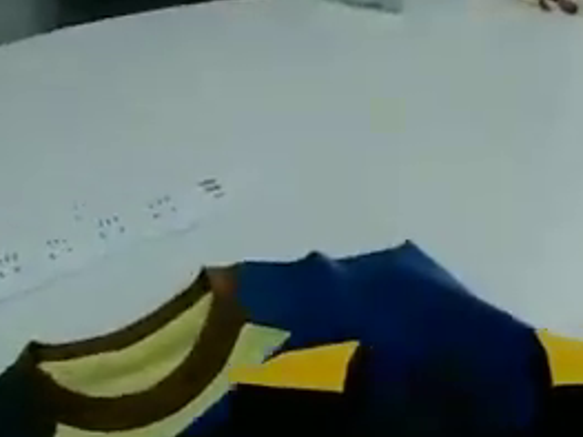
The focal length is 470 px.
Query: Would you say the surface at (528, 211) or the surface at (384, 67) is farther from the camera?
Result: The surface at (384, 67).
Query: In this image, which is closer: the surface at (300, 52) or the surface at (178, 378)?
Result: The surface at (178, 378).
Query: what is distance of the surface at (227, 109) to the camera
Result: 45.8 centimetres.
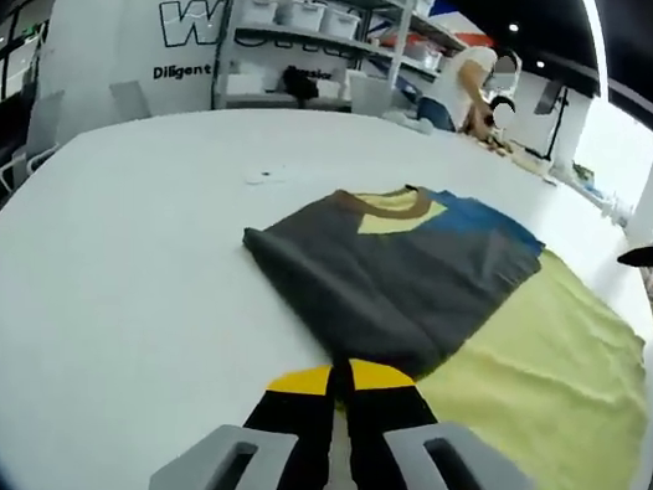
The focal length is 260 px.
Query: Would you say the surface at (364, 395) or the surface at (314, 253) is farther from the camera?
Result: The surface at (314, 253).
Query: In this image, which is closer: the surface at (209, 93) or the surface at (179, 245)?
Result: The surface at (179, 245).
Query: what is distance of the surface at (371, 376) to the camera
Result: 8.4 centimetres.
